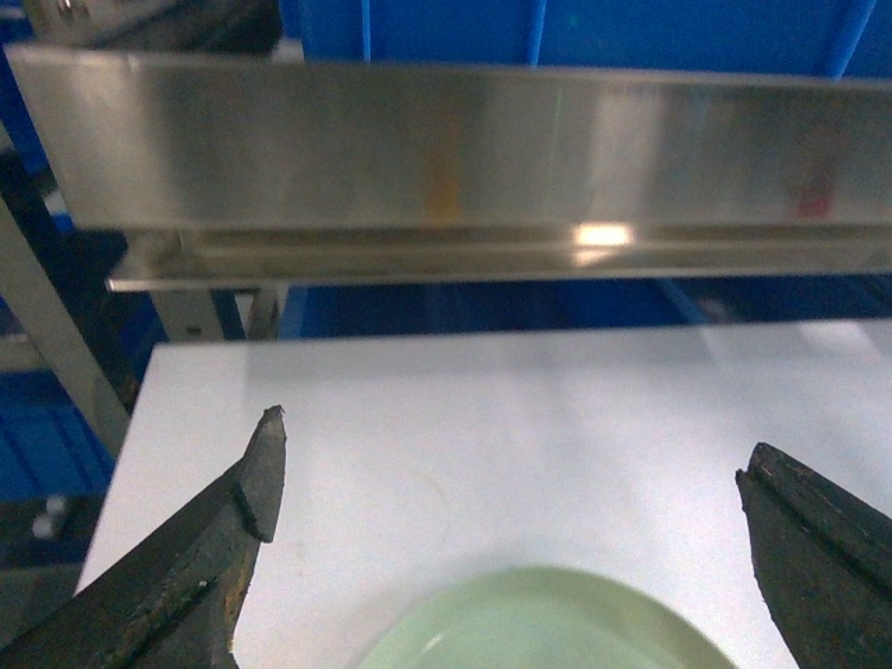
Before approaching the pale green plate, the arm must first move 2.5 cm right and 15.6 cm down.
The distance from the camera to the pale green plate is 24.6 cm.
